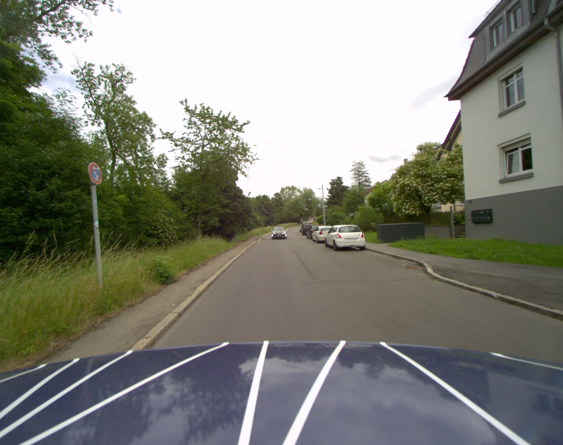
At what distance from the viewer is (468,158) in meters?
14.4

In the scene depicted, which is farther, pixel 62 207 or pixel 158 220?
pixel 158 220

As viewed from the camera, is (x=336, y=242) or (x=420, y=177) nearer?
(x=336, y=242)

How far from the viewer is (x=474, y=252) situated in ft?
31.5

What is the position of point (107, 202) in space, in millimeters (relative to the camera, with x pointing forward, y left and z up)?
(11885, 9636, 1103)

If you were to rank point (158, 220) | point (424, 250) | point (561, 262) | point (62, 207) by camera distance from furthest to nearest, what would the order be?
1. point (158, 220)
2. point (424, 250)
3. point (62, 207)
4. point (561, 262)

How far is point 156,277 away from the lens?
235 inches

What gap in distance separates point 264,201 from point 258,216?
16739mm

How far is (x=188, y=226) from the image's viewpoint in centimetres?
2581

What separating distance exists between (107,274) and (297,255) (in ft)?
28.9

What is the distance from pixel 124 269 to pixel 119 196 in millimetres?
12046

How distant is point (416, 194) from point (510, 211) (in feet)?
22.7

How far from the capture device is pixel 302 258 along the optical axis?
427 inches

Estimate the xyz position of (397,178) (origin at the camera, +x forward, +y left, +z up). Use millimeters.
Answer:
(18768, -9087, 3435)

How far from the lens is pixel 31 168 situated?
26.6ft

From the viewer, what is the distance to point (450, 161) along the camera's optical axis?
1815 cm

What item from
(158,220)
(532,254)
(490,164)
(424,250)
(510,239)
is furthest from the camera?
(158,220)

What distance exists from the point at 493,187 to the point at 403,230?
489 cm

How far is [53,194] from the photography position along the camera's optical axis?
8843 millimetres

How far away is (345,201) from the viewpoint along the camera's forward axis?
64202 mm

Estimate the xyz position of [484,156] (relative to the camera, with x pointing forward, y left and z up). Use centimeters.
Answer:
(1334, -1104, 357)

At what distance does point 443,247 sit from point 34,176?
56.5 ft
